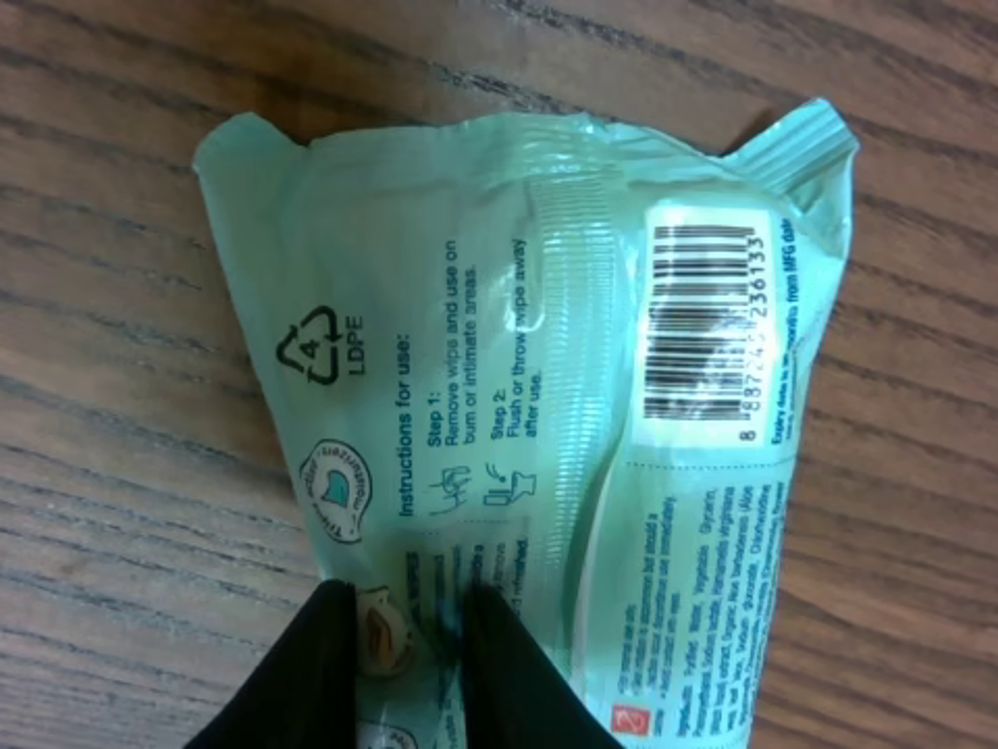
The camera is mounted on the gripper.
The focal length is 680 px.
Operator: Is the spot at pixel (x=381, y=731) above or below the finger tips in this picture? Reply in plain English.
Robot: In the picture, the spot at pixel (x=381, y=731) is below the finger tips.
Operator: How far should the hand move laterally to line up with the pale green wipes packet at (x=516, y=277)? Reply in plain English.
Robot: From here, 1.2 centimeters to the right.
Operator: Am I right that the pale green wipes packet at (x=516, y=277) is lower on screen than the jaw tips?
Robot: No.
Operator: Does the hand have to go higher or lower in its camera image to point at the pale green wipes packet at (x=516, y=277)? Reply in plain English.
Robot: Up from the camera's view.
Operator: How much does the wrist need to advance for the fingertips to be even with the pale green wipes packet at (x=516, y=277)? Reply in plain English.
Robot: Close to 0.7 centimeters.
